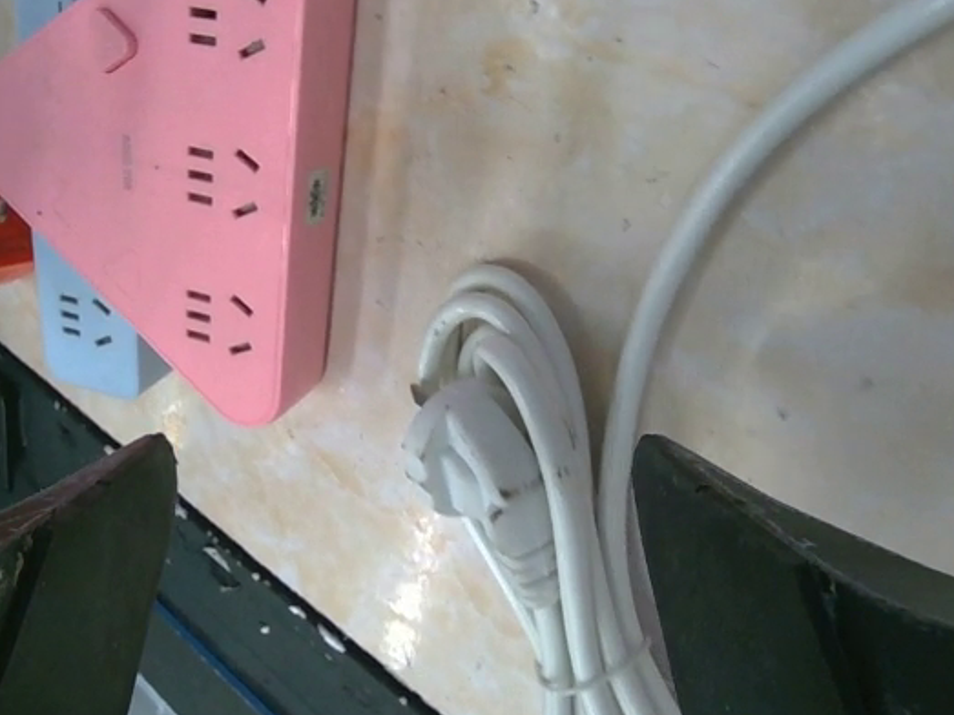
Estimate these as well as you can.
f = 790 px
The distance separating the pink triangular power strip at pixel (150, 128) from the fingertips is 125 mm.
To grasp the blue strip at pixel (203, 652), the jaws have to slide left.
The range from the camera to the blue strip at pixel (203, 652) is 352 mm.
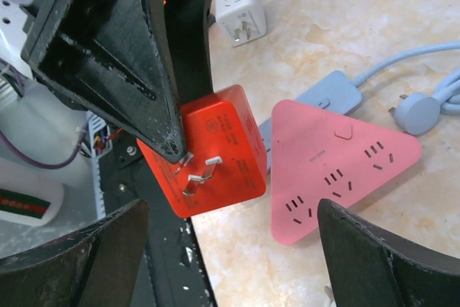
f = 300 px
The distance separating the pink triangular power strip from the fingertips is 148 mm.
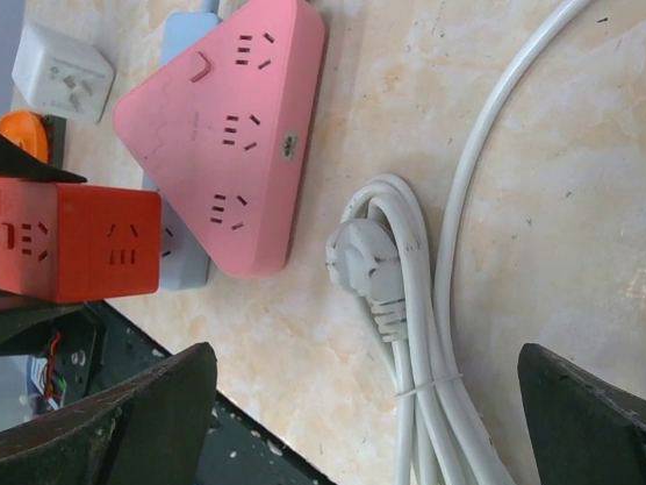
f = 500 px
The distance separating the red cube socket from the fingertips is 183 mm.
